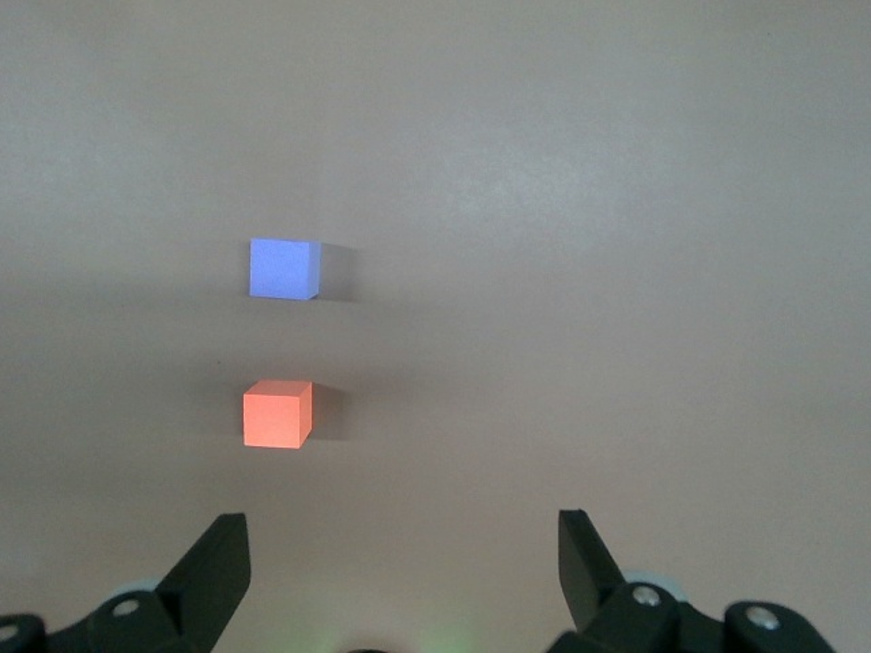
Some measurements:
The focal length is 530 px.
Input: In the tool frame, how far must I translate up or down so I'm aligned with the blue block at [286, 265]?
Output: up 8.0 centimeters
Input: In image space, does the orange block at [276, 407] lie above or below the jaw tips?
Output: above
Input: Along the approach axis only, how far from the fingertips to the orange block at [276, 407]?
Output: 40.7 centimeters
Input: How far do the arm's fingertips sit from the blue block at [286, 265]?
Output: 42.8 centimeters
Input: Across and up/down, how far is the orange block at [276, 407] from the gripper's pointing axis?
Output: left 16.3 centimeters / down 7.4 centimeters
